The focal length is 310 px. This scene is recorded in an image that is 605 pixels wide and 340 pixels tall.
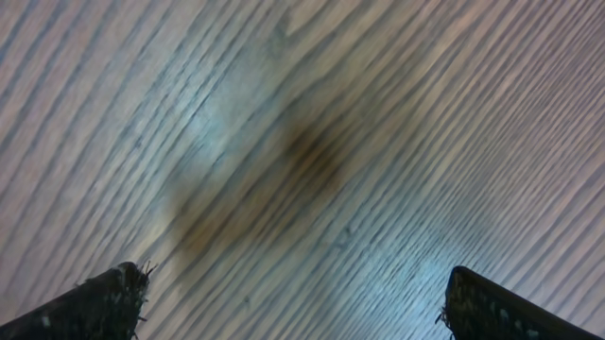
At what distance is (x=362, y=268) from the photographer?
155 millimetres

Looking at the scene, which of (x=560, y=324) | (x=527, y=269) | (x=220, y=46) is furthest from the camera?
(x=527, y=269)

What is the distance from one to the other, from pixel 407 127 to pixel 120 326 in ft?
0.442

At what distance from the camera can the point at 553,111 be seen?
150 mm

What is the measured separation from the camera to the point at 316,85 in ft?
0.463

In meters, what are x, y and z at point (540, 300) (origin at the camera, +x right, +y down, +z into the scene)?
(0.130, 0.072, 0.164)

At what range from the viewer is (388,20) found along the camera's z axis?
13.9 centimetres

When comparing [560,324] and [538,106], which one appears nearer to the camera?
[560,324]

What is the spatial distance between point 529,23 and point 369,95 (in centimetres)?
8.4

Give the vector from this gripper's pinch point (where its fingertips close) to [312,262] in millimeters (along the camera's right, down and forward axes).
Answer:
(6, 12, 58)

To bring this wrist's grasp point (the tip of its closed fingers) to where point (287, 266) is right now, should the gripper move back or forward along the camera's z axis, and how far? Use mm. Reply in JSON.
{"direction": "forward", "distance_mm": 58}

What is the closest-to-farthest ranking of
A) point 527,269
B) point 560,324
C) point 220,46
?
1. point 560,324
2. point 220,46
3. point 527,269

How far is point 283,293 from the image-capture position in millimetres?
154

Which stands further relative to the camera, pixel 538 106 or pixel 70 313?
pixel 538 106

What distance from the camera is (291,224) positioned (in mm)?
150

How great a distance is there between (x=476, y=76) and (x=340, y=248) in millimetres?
106

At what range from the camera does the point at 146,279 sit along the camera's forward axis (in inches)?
5.86

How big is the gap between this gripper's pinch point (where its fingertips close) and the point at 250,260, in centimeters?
6.2

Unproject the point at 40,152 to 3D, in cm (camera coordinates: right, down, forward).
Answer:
(-11.8, -0.7, 13.8)

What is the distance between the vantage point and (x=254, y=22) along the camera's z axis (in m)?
0.136

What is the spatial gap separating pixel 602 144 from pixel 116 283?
0.219m

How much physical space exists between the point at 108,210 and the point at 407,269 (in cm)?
15.0

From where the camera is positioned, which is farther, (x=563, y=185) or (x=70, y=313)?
(x=563, y=185)

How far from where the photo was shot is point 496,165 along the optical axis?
0.152 metres

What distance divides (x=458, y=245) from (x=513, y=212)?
33 millimetres

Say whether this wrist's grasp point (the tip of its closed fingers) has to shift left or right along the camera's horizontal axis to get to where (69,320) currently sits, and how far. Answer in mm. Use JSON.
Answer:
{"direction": "left", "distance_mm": 50}

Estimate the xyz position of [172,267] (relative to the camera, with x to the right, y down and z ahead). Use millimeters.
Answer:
(-62, 48, 149)
